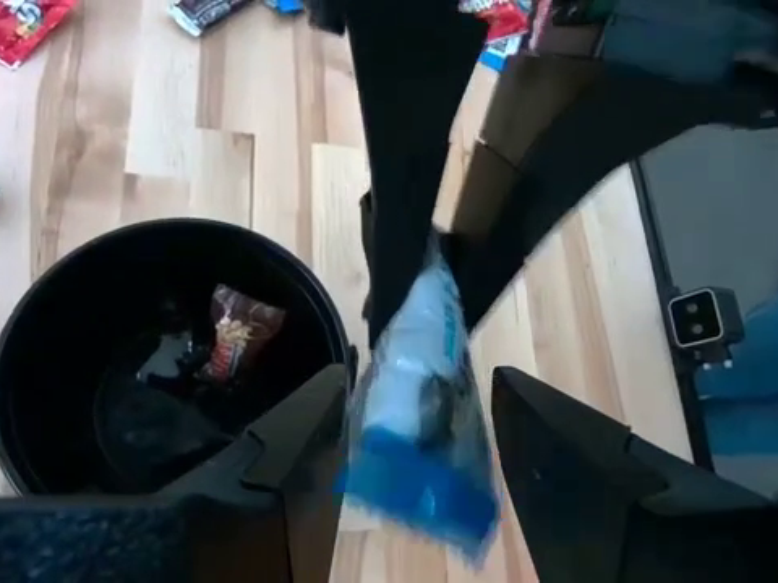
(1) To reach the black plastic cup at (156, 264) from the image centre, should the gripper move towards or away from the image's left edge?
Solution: Towards.
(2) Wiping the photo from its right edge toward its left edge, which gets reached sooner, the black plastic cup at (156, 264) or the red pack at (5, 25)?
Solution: The black plastic cup.
